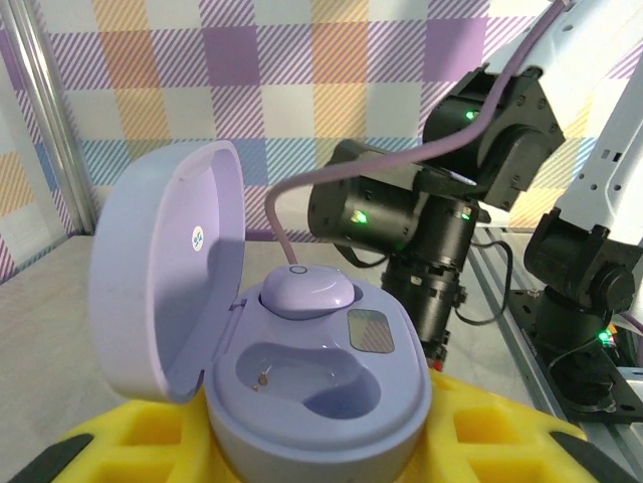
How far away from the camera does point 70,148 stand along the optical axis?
723 millimetres

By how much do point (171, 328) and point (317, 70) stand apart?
63.6cm

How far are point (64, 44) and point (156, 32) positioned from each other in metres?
0.166

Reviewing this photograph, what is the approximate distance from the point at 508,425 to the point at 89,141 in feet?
2.751

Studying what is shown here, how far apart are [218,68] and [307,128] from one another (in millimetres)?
176

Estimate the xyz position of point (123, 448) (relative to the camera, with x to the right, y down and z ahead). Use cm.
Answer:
(-2.8, 3.0, 5.7)

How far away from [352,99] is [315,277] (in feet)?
2.021

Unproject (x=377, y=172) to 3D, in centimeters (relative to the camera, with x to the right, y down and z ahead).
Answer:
(3.8, -4.4, 24.7)

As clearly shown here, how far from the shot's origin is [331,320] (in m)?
0.082

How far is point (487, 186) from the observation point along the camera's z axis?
0.823 feet

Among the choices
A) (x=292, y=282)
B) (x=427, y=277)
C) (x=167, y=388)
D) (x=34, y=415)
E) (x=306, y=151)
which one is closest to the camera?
(x=167, y=388)

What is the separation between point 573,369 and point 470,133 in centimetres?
28.7

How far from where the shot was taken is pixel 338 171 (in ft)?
0.834

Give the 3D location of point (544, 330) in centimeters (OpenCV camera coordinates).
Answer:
(24.6, 9.5, 42.2)

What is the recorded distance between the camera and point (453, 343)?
0.451 meters

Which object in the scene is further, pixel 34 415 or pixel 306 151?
pixel 306 151

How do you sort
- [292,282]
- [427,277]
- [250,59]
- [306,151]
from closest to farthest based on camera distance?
[292,282], [427,277], [250,59], [306,151]

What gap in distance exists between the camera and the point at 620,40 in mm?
258

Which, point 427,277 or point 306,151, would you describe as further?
point 306,151

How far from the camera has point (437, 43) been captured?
601 millimetres

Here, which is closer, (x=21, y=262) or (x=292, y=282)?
(x=292, y=282)

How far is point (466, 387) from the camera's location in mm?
74

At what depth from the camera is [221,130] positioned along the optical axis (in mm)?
699
